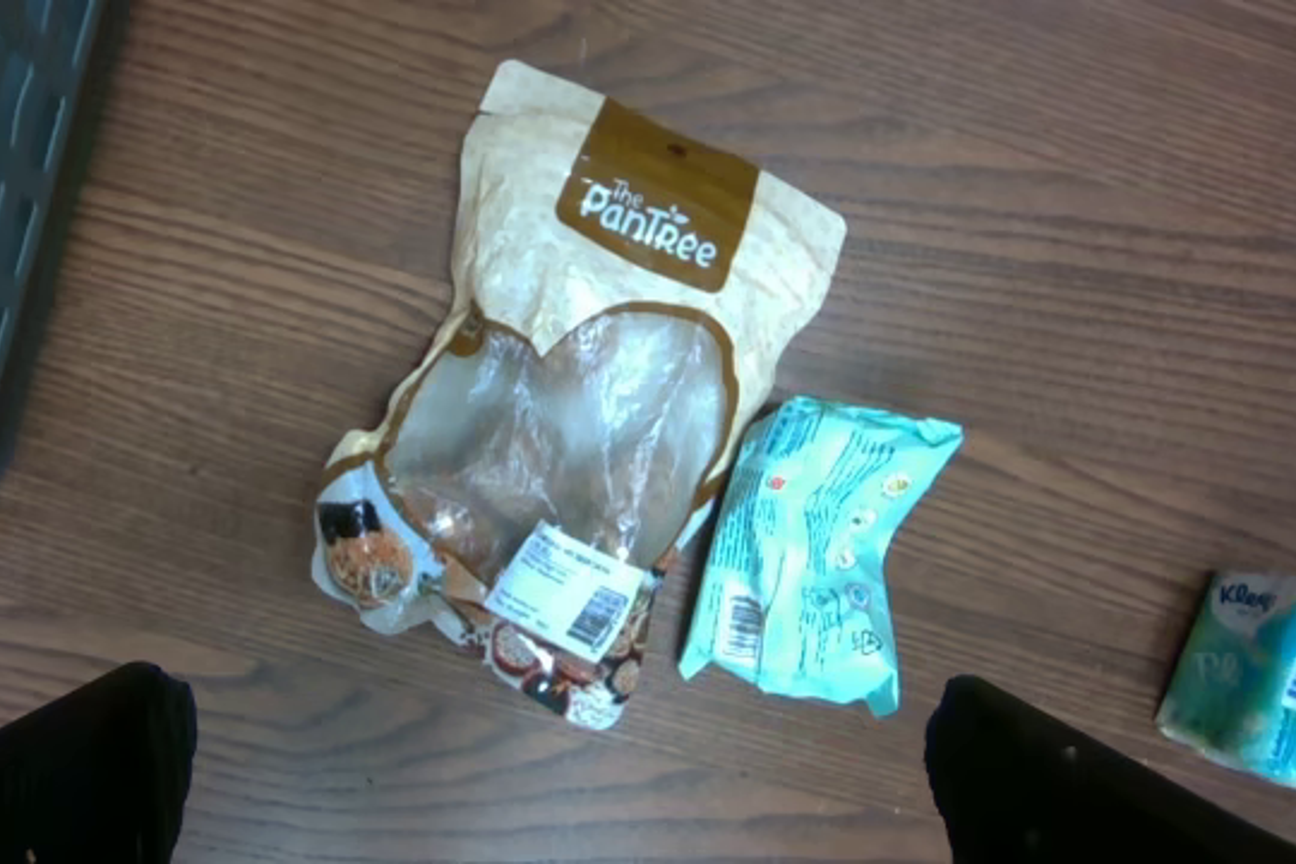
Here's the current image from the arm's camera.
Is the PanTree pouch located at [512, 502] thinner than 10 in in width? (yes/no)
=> yes
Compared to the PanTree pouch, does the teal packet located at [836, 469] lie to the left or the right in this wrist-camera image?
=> right
